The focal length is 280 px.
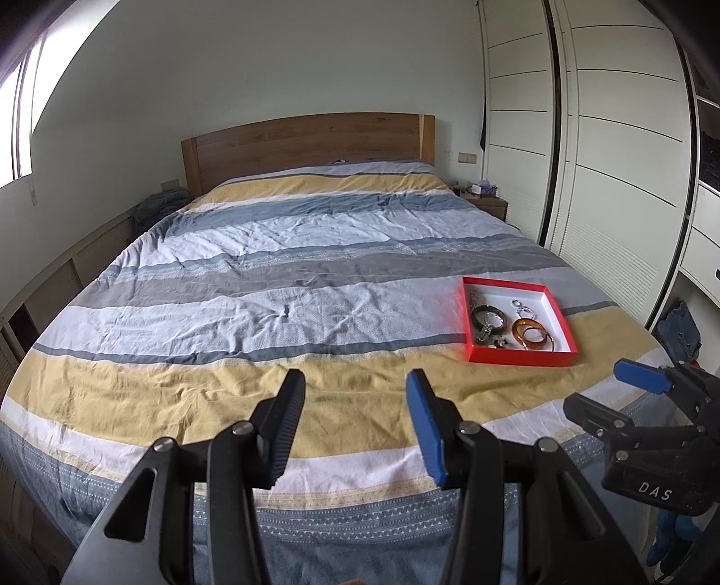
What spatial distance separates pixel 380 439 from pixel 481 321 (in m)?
0.307

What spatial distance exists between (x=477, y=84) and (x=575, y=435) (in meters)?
2.438

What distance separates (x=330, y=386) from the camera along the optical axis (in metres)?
0.378

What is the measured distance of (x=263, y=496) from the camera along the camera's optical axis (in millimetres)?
234

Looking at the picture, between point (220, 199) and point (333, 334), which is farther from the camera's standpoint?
point (220, 199)

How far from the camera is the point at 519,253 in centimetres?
74.2

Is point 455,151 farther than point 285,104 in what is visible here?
Yes

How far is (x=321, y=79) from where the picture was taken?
1.475 meters

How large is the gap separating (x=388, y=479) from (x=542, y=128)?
1.954 m

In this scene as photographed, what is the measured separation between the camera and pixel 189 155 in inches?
60.96

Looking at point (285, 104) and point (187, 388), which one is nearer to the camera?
point (187, 388)

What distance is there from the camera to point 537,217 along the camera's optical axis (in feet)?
4.871

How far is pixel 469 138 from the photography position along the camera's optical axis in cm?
183.8

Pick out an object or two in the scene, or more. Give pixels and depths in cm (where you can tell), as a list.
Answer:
- dark bangle (488,315)
- wooden headboard (311,139): 167.6 cm
- red tray (522,361): 38.6 cm
- amber bangle (533,330)

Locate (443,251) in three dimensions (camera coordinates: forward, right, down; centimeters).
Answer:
(74.5, 24.6, -14.5)

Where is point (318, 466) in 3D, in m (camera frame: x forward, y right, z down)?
(0.276, -0.044, 0.188)

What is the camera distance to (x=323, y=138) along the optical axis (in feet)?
5.522

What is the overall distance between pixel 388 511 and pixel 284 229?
3.035ft
